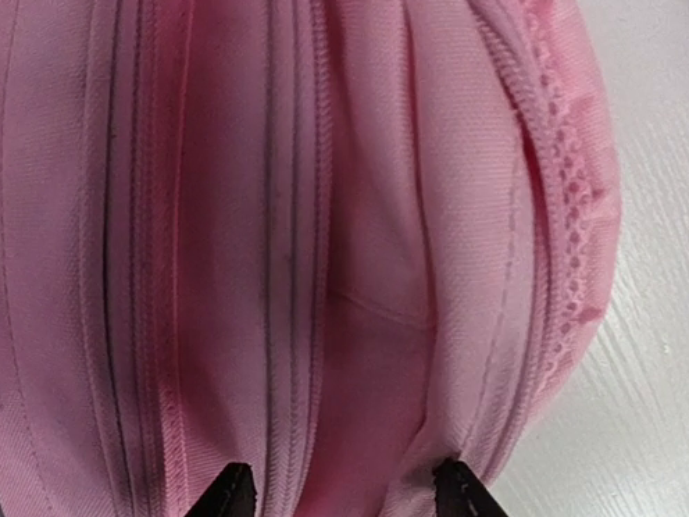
shift to point the fingers at the bag at 272,191 ... left 1.6 centimetres, up 5.6 centimetres
forward distance from the gripper tips along the approach axis to the bag at 272,191 ... 2.6 centimetres
